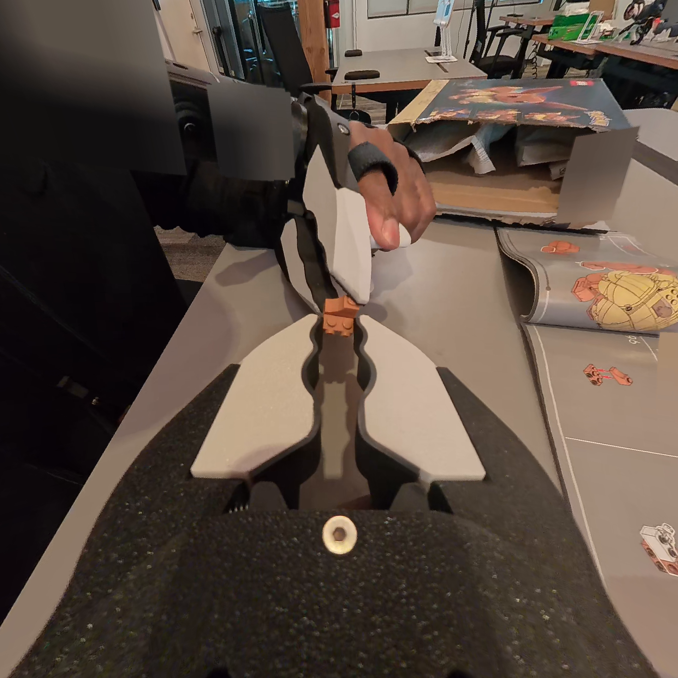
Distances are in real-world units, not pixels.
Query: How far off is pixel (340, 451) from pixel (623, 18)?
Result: 4.066 m
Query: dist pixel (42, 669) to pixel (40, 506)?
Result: 0.206 m
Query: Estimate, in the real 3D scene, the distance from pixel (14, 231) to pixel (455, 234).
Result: 0.367 m
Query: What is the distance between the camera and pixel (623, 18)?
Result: 2.279 m
